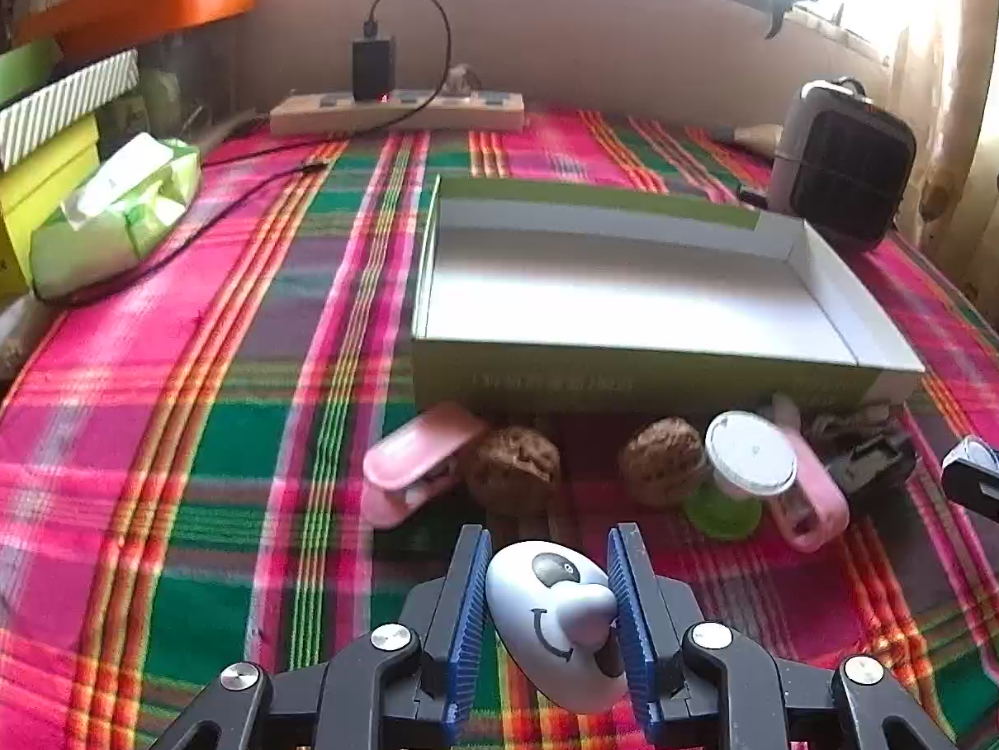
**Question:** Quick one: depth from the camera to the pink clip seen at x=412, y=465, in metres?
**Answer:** 0.146 m

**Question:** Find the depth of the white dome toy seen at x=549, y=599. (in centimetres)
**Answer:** 9.8 cm

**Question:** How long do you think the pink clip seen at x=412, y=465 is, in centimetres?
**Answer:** 4.7 cm

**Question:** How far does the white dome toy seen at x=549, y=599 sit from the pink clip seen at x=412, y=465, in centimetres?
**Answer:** 6.7 cm

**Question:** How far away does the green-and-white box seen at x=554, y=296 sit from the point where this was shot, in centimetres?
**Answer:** 25.0 cm

